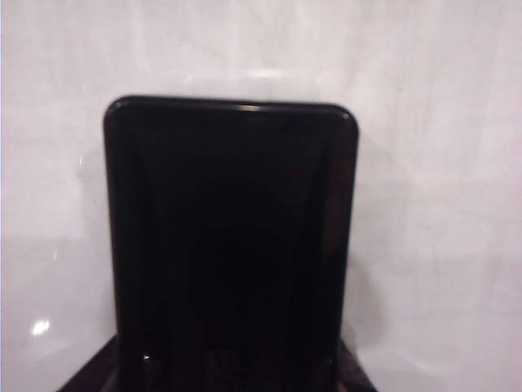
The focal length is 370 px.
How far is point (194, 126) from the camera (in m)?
0.08
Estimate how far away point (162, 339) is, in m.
0.09
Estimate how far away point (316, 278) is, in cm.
8.5
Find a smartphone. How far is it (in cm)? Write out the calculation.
Location: (231, 192)
Edge pixels: (112, 243), (347, 246)
Apparent span = √((347 − 112)² + (246 − 243)²) = 235 px
Actual span ≈ 5.2 cm
Depth = focal length × actual span / apparent span = 370 × 5.2 / 235 = 8.2 cm
